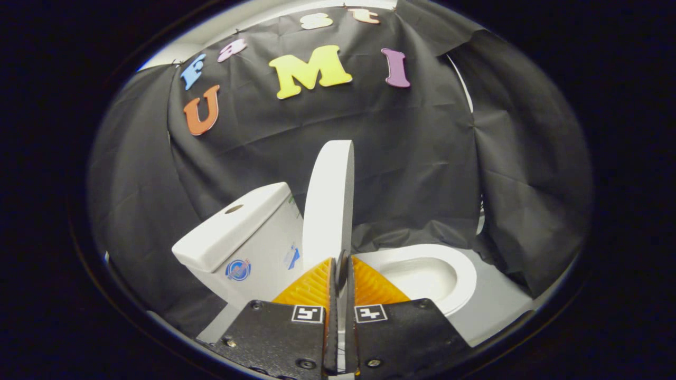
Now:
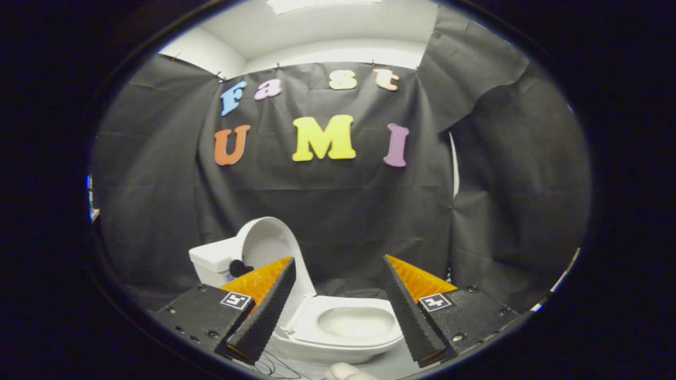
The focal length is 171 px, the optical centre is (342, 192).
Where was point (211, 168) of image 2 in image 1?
[189, 143]
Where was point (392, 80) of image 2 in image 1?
[371, 16]
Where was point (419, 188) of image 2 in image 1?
[431, 107]
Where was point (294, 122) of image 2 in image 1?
[270, 64]
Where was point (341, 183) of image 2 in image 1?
[342, 112]
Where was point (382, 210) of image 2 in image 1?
[396, 136]
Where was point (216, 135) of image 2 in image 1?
[185, 110]
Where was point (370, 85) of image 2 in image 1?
[348, 21]
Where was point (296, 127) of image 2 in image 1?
[273, 68]
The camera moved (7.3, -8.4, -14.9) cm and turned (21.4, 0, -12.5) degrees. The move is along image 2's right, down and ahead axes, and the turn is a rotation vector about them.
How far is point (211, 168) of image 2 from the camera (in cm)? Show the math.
Match in image 1: (189, 143)
Lens distortion: too large to triangulate
Estimated depth ≈ 101.7 cm
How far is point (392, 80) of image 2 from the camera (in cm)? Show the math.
Match in image 1: (371, 16)
Lens distortion: too large to triangulate
Estimated depth ≈ 98.5 cm
